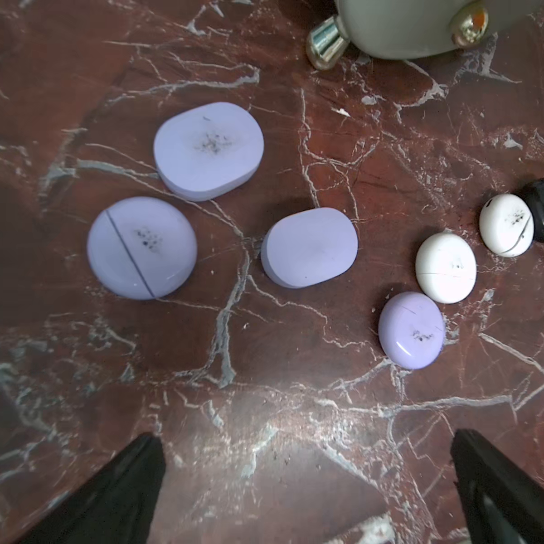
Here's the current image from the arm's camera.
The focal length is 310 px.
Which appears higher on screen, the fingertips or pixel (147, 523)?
The fingertips
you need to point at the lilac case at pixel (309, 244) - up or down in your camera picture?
Up
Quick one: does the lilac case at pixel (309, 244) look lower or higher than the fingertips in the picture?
Higher
